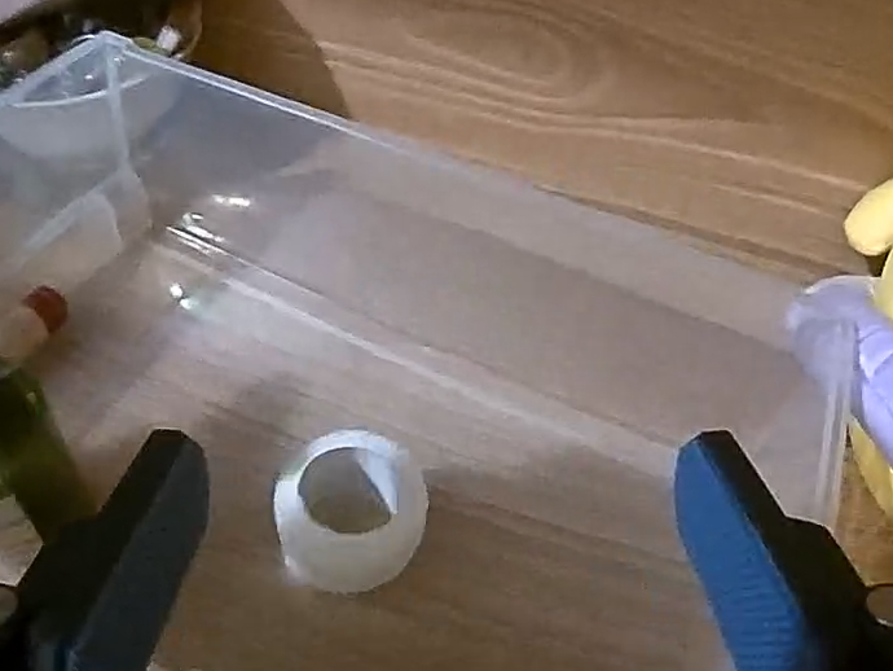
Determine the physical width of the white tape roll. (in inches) 1.5 inches, roughly.
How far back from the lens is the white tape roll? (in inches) 7.2 inches.
